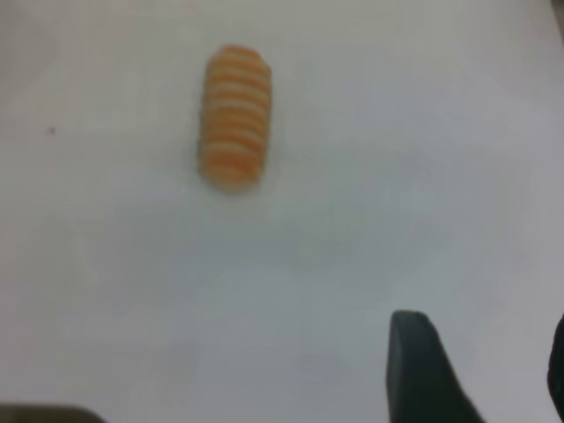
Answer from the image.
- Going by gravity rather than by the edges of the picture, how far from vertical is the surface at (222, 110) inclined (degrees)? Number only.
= 79
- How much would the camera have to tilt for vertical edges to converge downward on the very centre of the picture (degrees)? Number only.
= 27
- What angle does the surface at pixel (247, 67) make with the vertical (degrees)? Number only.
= 76
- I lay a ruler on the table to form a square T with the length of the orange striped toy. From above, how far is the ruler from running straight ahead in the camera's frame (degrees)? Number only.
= 89
